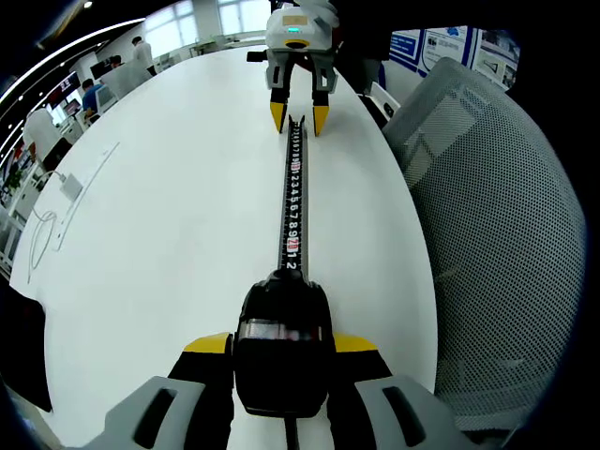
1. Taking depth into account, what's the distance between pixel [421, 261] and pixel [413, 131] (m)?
Approximately 0.226 m.
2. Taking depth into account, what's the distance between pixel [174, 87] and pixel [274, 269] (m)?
Approximately 0.775 m.
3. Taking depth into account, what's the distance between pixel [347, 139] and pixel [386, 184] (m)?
Approximately 0.098 m.
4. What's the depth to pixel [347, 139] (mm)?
The depth is 265 mm.
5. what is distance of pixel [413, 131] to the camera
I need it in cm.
It's 25.1 cm away.
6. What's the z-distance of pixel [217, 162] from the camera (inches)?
Roughly 9.5 in from the viewpoint.
